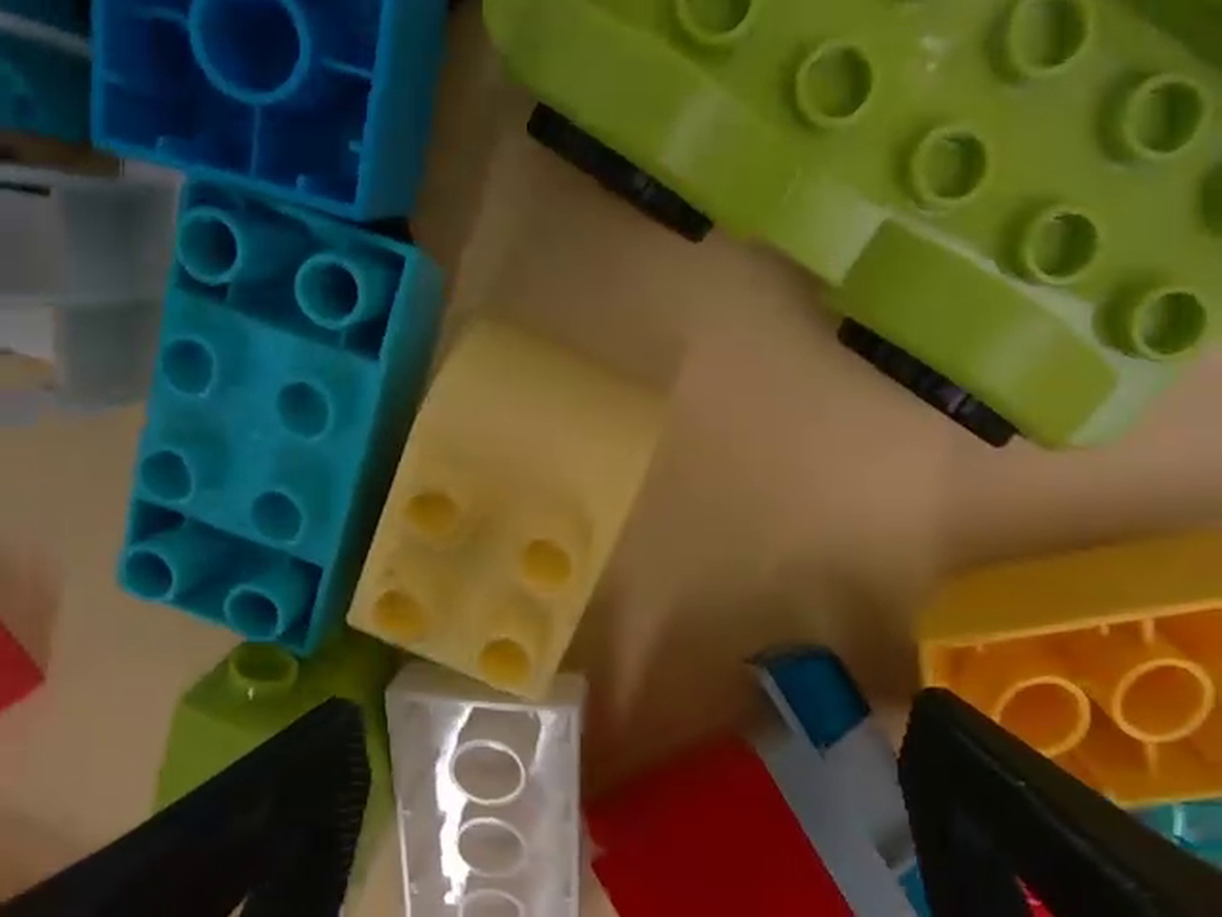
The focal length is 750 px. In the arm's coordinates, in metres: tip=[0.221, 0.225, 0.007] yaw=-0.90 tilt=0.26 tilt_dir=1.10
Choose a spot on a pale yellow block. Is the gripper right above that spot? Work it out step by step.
Pale yellow block: pixel (518, 480)
Where the gripper would land: (653, 614)
Error right in the picture ~ -0.018 m
Error up in the picture ~ 0.029 m
Picture right, in the arm's axes = (cos(yaw), sin(yaw)) = (cos(-0.90), sin(-0.90)) = (0.622, -0.783)
Picture up, in the arm's axes = (-sin(yaw), cos(yaw)) = (0.783, 0.622)
Move = error right * picture right + error up * picture up = -0.018 * (0.622, -0.783) + 0.029 * (0.783, 0.622) = (0.012, 0.032) m
New position = tip + move = (0.221, 0.225) + (0.012, 0.032) = (0.233, 0.257) m
Length of the move = sqrt(0.012**2 + 0.032**2) = 0.034 m
Lined up (within 0.02 m)? 0.034 >= 0.02, so no
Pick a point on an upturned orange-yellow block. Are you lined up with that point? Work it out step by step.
Upturned orange-yellow block: pixel (1089, 669)
Where the gripper would land: (653, 614)
Error right in the picture ~ 0.066 m
Error up in the picture ~ 0.000 m
Picture right, in the arm's axes = (cos(yaw), sin(yaw)) = (cos(-0.90), sin(-0.90)) = (0.622, -0.783)
Picture up, in the arm's axes = (-sin(yaw), cos(yaw)) = (0.783, 0.622)
Move = error right * picture right + error up * picture up = 0.066 * (0.622, -0.783) + 0.000 * (0.783, 0.622) = (0.041, -0.052) m
New position = tip + move = (0.221, 0.225) + (0.041, -0.052) = (0.262, 0.173) m
Length of the move = sqrt(0.041**2 + (-0.052)**2) = 0.066 m
Lined up (within 0.02 m)? 0.066 >= 0.02, so no
